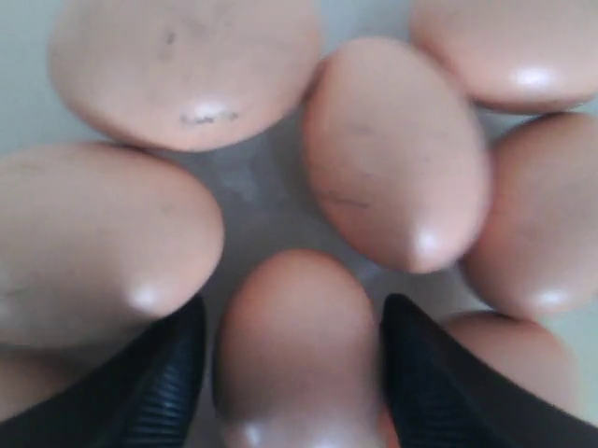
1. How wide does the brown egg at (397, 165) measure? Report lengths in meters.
Somewhere near 0.049 m.
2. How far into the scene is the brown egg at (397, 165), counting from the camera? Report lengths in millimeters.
About 92 mm from the camera.
